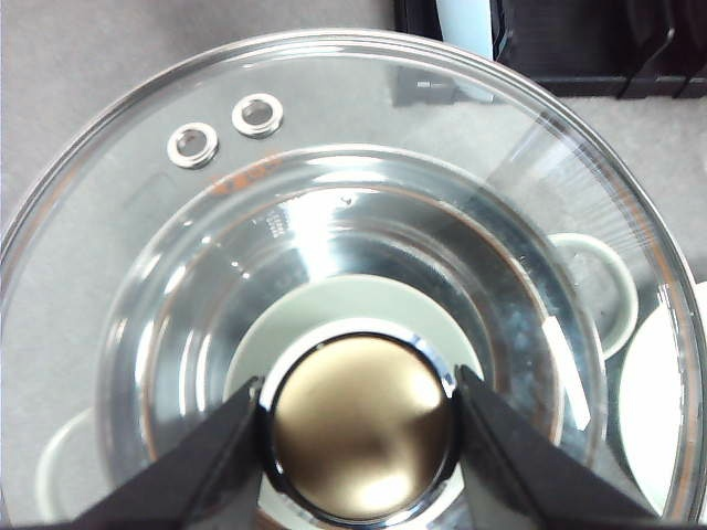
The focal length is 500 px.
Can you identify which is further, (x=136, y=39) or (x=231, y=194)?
(x=136, y=39)

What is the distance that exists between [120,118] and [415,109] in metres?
0.098

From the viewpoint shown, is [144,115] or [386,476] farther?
[144,115]

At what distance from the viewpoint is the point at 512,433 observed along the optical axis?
3.69 inches

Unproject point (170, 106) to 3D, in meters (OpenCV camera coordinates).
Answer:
(-0.064, -0.052, 0.165)

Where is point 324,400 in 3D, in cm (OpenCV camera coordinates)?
(-0.9, 2.9, 10.6)

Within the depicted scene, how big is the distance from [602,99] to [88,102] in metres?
0.418

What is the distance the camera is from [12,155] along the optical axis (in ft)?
1.273

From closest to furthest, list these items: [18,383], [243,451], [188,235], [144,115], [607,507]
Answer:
1. [607,507]
2. [243,451]
3. [144,115]
4. [188,235]
5. [18,383]

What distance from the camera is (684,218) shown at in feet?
1.348

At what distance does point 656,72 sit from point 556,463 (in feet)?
1.392

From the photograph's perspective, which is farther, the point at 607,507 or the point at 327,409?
the point at 327,409

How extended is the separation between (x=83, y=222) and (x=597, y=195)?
176 mm

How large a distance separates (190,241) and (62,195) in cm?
4.2

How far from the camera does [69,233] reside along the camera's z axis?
0.164m

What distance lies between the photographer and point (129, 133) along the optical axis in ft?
0.538

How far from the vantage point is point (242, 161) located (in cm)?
17.5

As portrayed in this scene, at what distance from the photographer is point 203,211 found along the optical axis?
0.593ft

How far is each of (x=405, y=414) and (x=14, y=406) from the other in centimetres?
35.3

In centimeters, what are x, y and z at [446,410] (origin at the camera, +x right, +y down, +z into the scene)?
(1.7, 3.1, 10.7)

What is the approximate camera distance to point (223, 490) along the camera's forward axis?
0.086 metres

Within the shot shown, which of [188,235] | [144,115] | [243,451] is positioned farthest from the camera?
[188,235]

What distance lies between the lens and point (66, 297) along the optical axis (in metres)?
0.361
